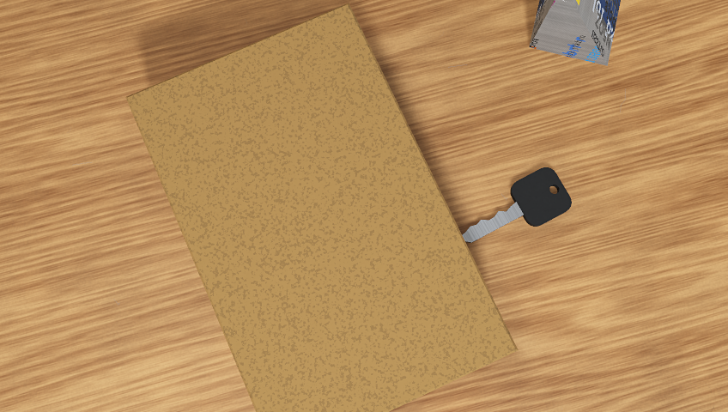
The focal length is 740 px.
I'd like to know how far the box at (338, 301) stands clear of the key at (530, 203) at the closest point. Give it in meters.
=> 0.007
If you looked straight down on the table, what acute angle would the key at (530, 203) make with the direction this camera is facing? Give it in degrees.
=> 62
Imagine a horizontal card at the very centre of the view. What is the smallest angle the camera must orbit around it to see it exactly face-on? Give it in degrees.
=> 11
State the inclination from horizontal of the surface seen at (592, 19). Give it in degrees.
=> 58
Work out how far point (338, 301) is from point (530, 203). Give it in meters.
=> 0.100
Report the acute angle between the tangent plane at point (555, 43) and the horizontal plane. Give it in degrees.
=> 90
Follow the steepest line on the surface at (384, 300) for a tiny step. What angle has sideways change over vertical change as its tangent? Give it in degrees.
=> 90
